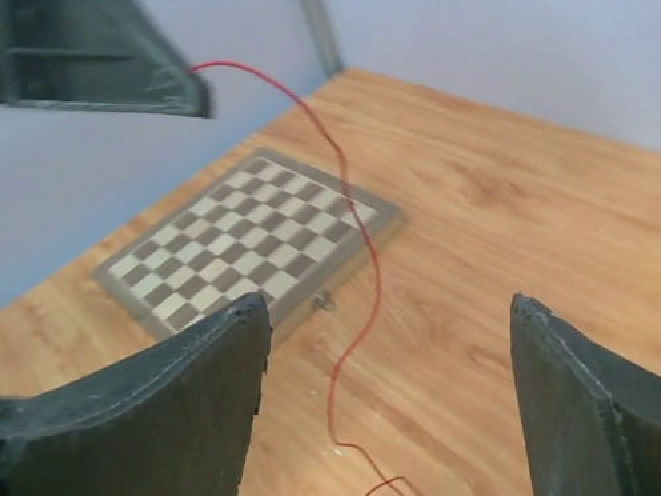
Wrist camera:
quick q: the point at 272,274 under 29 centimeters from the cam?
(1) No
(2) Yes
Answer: 1
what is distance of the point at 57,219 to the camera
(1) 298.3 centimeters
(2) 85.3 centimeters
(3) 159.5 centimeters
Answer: 2
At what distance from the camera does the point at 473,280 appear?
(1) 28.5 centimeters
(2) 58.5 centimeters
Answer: 2
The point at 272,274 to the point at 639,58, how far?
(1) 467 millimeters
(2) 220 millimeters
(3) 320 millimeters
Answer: 1
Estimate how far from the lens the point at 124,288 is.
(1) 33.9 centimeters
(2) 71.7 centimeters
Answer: 2
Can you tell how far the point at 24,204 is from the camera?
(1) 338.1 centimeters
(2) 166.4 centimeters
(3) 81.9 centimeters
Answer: 3
